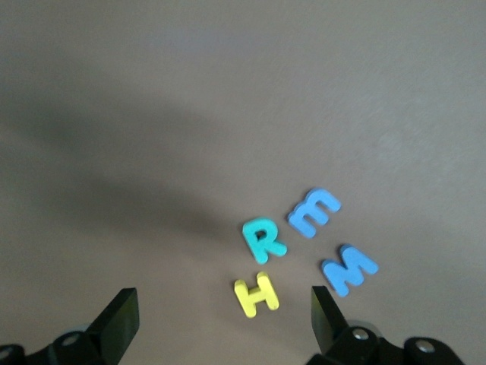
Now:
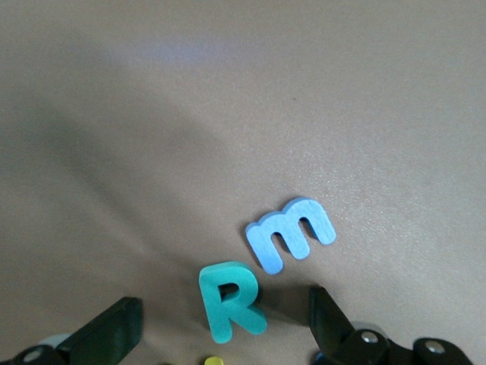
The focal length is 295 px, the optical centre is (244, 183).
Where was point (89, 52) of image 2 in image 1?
[152, 117]
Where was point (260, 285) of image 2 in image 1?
[279, 228]
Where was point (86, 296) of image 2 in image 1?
[184, 251]
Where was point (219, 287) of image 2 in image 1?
[256, 232]
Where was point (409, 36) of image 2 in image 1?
[343, 52]
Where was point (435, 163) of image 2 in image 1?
[377, 132]
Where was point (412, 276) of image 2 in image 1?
[375, 206]
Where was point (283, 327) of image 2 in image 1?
[298, 250]
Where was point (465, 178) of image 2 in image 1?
[401, 136]
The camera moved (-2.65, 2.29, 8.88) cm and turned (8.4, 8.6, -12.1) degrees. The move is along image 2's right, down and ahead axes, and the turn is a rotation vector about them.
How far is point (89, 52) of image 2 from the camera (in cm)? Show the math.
In image 1: (152, 117)
Lens distortion: small
With the camera's turn undone = (152, 117) rotated by (-8.4, -8.6, 12.1) degrees = (116, 136)
Shift in y = 136 − 52 = 84 px
Pixels from centre = 136 − 183 = -47 px
Depth = (focal length × move down − pixels from centre × move ahead) ÷ shift = (295 × 2.29 − (-47) × 8.88) ÷ 84 = (675.55 − (-417.36)) ÷ 84 = 1092.91 ÷ 84 = 13.0 cm
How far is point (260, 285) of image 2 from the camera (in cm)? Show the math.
In image 1: (279, 228)
Lens distortion: small
With the camera's turn undone = (279, 228) rotated by (-8.4, -8.6, 12.1) degrees = (220, 275)
Shift in x = 220 − 260 = -40 px
Pixels from centre = 220 − 244 = -24 px
Depth = (focal length × move right − pixels from centre × move ahead) ÷ shift = (295 × (-2.65) − (-24) × 8.88) ÷ (-40) = (-781.75 − (-213.12)) ÷ (-40) = -568.63 ÷ (-40) = 14.2 cm
